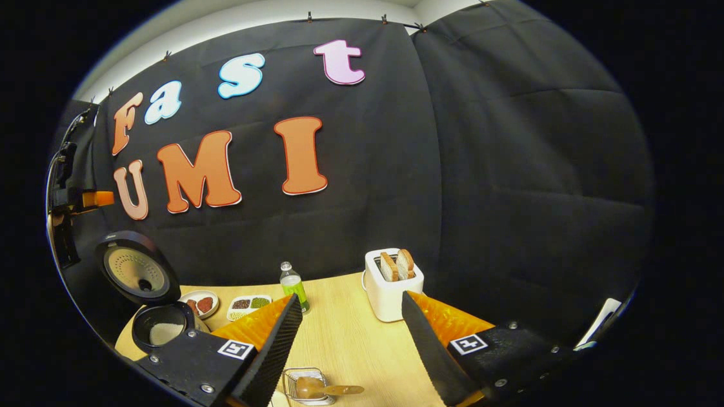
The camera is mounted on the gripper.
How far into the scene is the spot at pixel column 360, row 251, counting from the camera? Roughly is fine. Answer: 86 cm or so.
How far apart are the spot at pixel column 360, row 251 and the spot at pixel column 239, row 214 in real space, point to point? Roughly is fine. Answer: 53 cm or so.
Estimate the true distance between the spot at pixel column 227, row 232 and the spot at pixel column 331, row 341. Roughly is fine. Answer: 60 cm or so.
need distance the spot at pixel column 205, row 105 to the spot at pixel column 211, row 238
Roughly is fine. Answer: Roughly 62 cm.
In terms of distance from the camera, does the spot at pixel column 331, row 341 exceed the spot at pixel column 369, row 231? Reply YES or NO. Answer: NO
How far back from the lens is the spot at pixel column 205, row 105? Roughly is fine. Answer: The camera is 55 cm from the spot at pixel column 205, row 105.
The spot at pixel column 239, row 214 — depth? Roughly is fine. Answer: Maybe 69 cm.
